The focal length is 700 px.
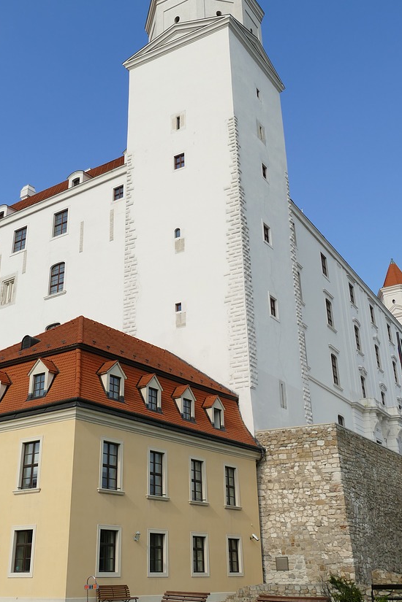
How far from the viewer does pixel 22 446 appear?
21.8 m

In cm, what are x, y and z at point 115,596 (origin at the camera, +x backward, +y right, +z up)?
(-1973, -234, -802)

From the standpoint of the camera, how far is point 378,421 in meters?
46.5

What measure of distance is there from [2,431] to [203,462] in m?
7.34

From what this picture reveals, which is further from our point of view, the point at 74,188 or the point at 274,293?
the point at 74,188

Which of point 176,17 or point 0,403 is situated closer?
point 0,403

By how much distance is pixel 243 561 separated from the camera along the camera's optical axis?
1039 inches

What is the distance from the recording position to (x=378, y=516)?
28.6m

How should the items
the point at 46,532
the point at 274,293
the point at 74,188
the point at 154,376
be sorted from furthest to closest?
1. the point at 74,188
2. the point at 274,293
3. the point at 154,376
4. the point at 46,532

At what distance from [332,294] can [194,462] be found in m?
22.4

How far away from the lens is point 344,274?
48.9m

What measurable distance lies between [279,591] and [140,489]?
5.17 m

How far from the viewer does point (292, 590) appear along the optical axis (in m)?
22.4

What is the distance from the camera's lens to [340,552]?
25.3m

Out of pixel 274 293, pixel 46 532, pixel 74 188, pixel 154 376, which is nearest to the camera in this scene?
pixel 46 532

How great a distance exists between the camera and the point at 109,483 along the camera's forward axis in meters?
21.7

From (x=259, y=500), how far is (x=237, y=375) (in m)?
5.08

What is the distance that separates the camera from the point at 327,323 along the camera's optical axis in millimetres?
42944

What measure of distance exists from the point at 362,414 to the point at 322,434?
1928 centimetres

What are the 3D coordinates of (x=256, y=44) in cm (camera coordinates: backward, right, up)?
(-3865, 314, 1453)

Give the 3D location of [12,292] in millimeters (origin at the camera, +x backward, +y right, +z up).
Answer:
(-40953, -11120, 485)

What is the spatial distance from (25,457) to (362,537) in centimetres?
1281

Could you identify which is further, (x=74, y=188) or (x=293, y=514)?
(x=74, y=188)
